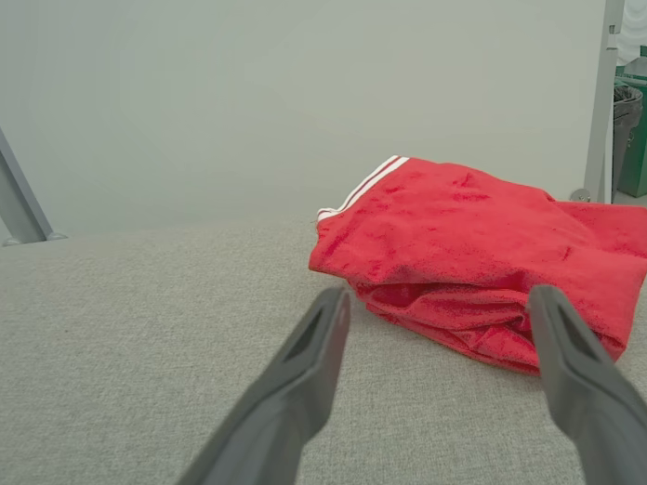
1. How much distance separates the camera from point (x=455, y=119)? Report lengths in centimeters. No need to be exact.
The camera is 70 cm from point (x=455, y=119).
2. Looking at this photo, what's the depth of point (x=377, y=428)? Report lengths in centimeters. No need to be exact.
Maybe 23 cm.
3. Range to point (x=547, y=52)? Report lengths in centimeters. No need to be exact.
Close to 63 cm.
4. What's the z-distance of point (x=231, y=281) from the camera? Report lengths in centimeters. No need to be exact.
Maybe 37 cm.
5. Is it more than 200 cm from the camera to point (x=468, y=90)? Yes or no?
no
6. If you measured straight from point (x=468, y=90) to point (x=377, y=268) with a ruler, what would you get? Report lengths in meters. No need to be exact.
Approximately 0.50 m.
